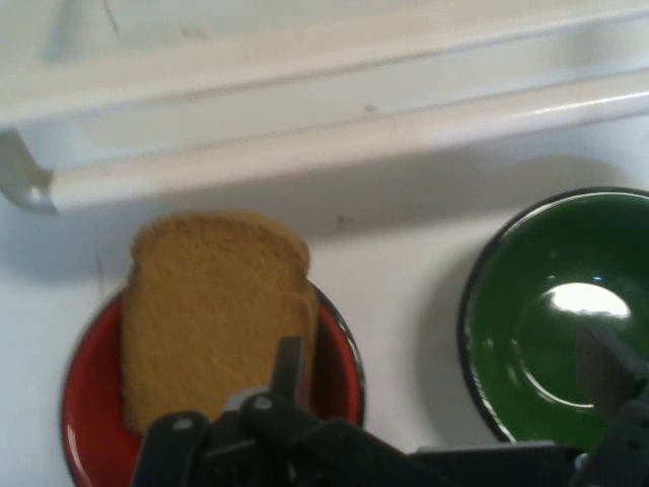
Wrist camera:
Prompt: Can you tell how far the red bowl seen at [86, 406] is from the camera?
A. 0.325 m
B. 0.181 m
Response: A

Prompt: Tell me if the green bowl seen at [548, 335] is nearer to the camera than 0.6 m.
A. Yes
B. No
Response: A

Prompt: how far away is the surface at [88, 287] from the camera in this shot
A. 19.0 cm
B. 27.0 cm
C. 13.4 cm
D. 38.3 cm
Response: D

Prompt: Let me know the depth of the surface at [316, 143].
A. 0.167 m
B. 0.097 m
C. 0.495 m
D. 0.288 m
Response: D

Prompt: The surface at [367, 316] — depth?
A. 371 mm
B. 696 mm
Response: A

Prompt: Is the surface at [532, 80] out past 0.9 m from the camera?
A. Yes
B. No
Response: B

